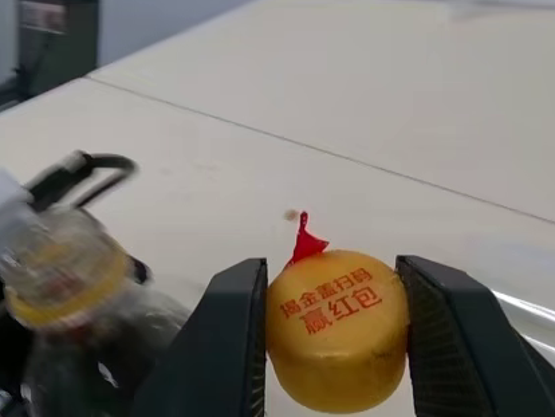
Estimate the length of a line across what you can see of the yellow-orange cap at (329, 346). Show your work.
Physical size ≈ 3.0 cm
Edges: (304, 406), (368, 254)
Size in the image = √((368 − 304)² + (406 − 254)²) = 165 px
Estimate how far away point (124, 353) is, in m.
0.141
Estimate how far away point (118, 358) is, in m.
0.141
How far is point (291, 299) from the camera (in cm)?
9.3
